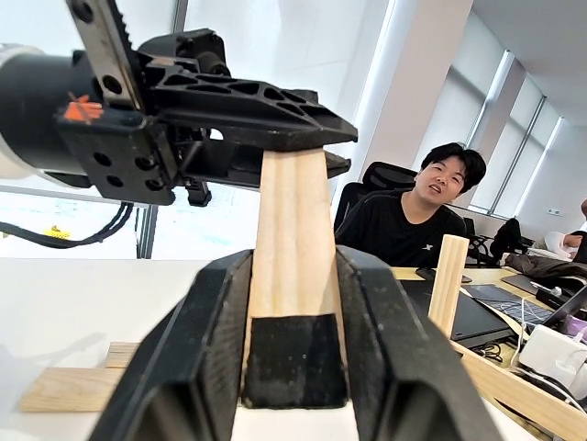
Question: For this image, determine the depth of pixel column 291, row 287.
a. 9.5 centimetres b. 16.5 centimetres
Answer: a. 9.5 centimetres

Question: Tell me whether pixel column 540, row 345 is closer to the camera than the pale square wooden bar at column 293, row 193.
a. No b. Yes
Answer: a. No

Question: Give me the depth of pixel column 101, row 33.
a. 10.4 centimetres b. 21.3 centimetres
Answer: a. 10.4 centimetres

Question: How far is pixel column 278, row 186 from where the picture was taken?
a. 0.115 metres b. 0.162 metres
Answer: a. 0.115 metres

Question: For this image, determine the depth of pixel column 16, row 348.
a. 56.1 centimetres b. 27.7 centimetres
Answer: b. 27.7 centimetres

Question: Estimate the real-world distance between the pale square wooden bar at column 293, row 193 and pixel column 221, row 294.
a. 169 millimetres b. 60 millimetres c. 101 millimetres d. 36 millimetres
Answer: b. 60 millimetres

